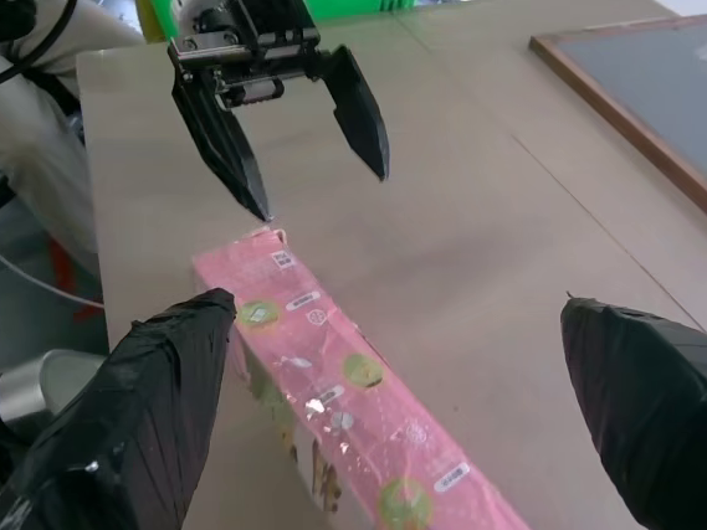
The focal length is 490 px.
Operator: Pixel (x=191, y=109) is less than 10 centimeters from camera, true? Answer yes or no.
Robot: no
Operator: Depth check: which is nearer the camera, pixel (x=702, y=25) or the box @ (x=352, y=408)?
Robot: It's the box @ (x=352, y=408).
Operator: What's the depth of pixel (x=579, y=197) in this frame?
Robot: The camera is 41.6 centimeters from pixel (x=579, y=197).
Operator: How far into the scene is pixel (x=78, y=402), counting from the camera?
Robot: It's about 6.1 centimeters away.
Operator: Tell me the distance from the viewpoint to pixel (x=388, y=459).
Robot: Maybe 22.7 centimeters.
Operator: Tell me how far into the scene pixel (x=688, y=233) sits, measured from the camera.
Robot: Roughly 39.5 centimeters.
